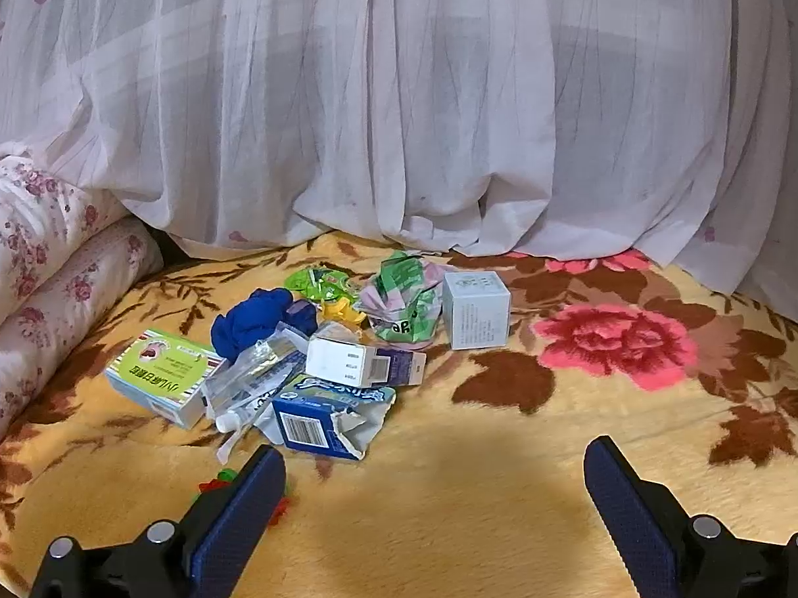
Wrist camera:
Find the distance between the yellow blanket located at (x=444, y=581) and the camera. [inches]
Roughly 7.6 in.
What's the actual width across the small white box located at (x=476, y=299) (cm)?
Around 6.7 cm across.
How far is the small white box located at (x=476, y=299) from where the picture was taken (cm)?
The small white box located at (x=476, y=299) sits about 39.4 cm away.
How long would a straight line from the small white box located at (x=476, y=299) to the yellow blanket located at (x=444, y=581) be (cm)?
Straight line: 26.7 cm.
